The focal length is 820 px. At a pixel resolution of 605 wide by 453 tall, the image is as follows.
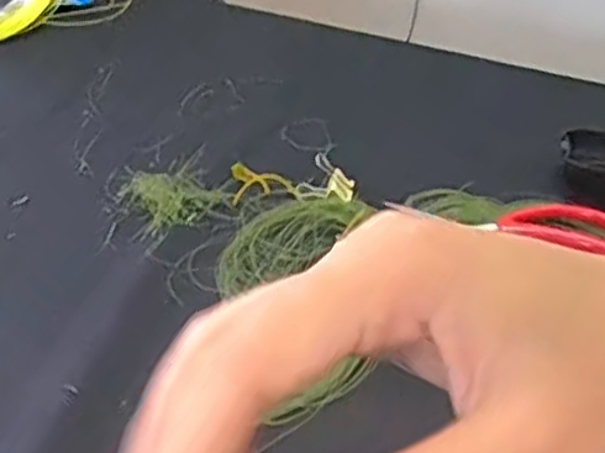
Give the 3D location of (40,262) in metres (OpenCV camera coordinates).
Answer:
(-0.154, 0.021, 0.475)

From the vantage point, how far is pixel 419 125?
2.349 feet

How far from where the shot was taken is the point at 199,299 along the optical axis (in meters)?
0.445

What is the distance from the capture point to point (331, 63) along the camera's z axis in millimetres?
732

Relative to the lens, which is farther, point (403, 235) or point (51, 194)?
point (51, 194)

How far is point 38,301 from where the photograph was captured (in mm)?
447

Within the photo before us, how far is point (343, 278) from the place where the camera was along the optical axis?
160 mm

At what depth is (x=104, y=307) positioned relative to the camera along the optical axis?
44.3 cm

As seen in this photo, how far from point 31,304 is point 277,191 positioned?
0.169 meters

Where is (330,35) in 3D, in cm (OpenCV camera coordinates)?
(2.5, -17.3, 72.7)

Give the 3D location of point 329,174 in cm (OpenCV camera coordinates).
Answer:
(1.7, -3.4, 52.5)

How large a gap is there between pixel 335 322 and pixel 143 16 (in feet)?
2.183

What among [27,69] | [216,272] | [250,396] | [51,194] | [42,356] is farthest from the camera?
[27,69]

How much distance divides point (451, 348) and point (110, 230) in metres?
0.362

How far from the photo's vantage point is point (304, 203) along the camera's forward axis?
51.9cm

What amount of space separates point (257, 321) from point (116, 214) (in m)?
0.370

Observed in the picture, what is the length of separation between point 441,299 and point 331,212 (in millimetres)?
346

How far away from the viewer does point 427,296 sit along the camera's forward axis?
0.164 meters

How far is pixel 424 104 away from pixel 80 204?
0.321 m

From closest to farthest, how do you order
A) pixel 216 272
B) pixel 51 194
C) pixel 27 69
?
pixel 216 272, pixel 51 194, pixel 27 69

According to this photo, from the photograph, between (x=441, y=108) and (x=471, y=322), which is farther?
(x=441, y=108)

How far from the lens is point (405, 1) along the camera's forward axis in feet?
4.495

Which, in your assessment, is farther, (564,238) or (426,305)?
(564,238)
